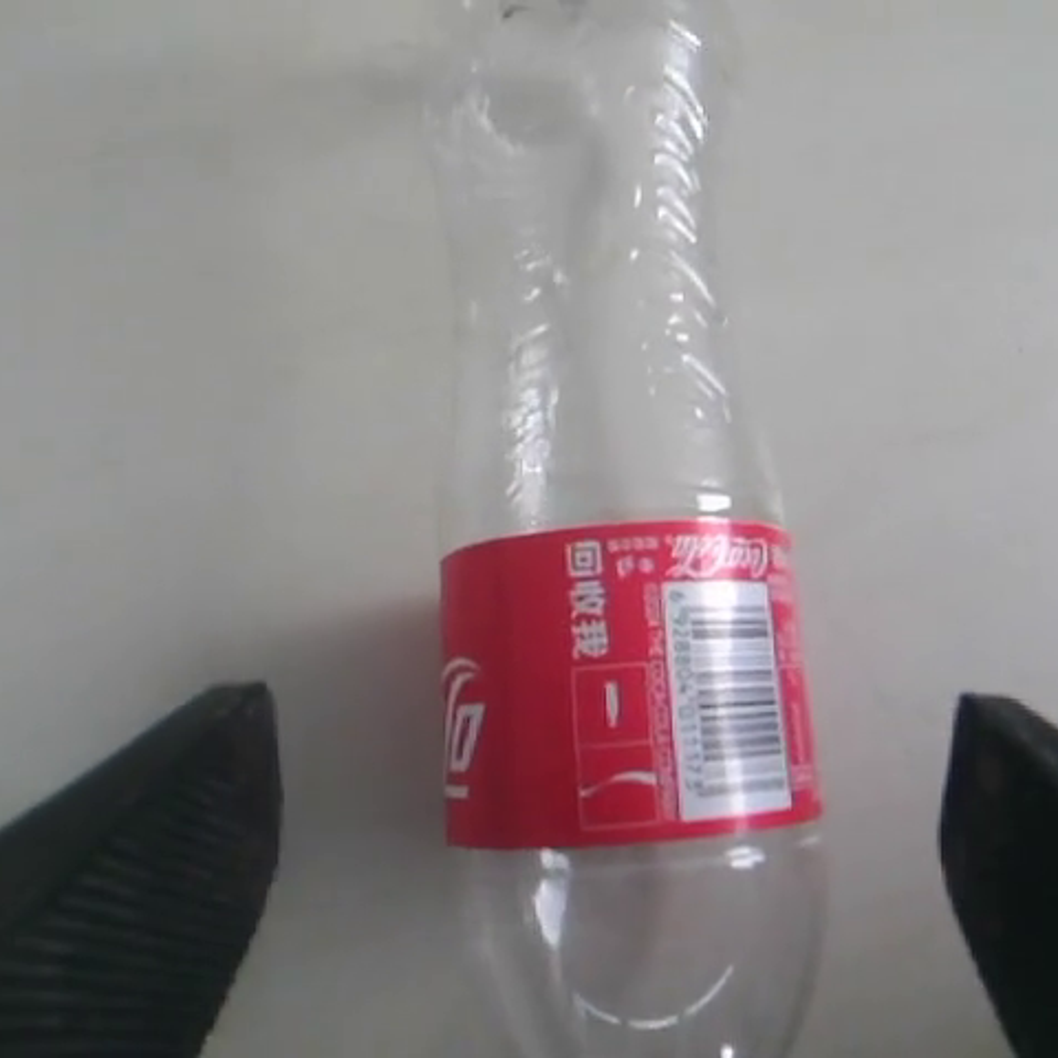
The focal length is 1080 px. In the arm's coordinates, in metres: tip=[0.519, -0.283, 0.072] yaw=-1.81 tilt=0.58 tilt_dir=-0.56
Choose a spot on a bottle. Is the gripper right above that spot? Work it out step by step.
Bottle: pixel (631, 787)
Spot straight below the gripper: (571, 749)
Offset right in the picture ≈ 0.008 m
Offset up in the picture ≈ -0.005 m
Picture right, in the arm's axes = (cos(yaw), sin(yaw)) = (cos(-1.81), sin(-1.81)) = (-0.237, -0.972)
Picture up, in the arm's axes = (-sin(yaw), cos(yaw)) = (0.972, -0.237)
Move = offset right · picture right + offset up · picture up = 0.008 · (-0.237, -0.972) + (-0.005) · (0.972, -0.237) = (-0.007, -0.007) m
New position = tip + move = (0.519, -0.283) + (-0.007, -0.007) = (0.512, -0.290) m
Length of the move = √((-0.007)² + (-0.007)²) = 0.010 m
Lined up (within 0.02 m)? 0.010 < 0.02, so yes
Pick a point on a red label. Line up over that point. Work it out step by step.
Red label: pixel (627, 677)
Spot straight below the gripper: (571, 749)
Offset right in the picture ≈ 0.008 m
Offset up in the picture ≈ 0.010 m
Picture right, in the arm's axes = (cos(yaw), sin(yaw)) = (cos(-1.81), sin(-1.81)) = (-0.237, -0.972)
Picture up, in the arm's axes = (-sin(yaw), cos(yaw)) = (0.972, -0.237)
Move = offset right · picture right + offset up · picture up = 0.008 · (-0.237, -0.972) + 0.010 · (0.972, -0.237) = (0.008, -0.010) m
New position = tip + move = (0.519, -0.283) + (0.008, -0.010) = (0.527, -0.293) m
Length of the move = √(0.008² + (-0.010)²) = 0.013 m
Already lined up (within 0.02 m)? 0.013 < 0.02, so yes
